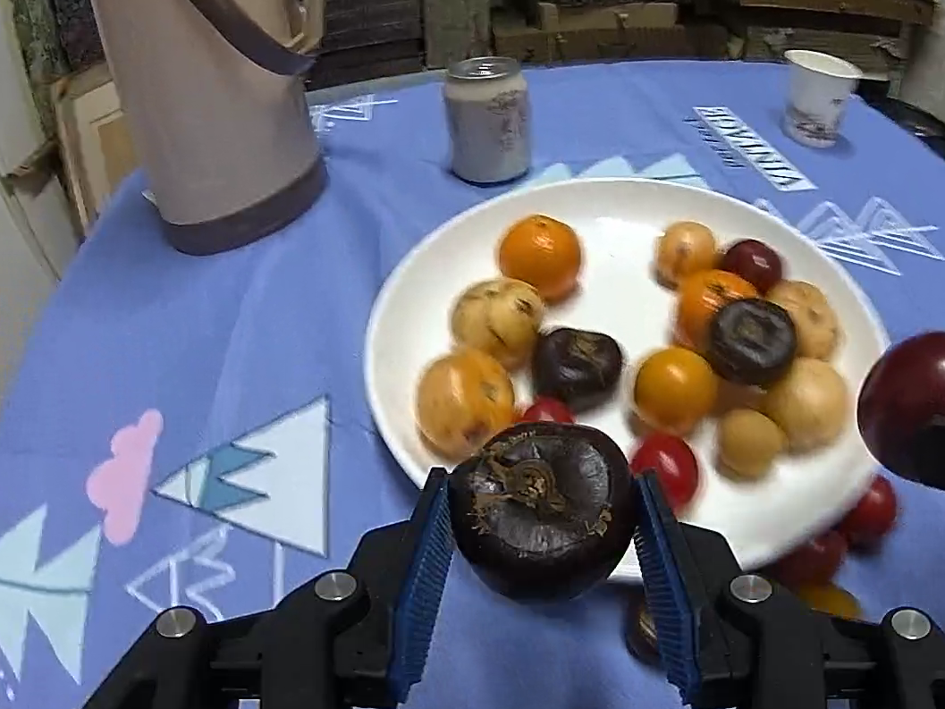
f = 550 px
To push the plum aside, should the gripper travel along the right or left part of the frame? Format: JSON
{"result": "right"}
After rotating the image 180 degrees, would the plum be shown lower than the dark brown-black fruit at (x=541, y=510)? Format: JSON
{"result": "yes"}
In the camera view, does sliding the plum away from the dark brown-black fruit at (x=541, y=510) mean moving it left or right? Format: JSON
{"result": "right"}
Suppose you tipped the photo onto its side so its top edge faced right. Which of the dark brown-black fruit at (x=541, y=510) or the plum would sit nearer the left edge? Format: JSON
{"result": "the dark brown-black fruit"}
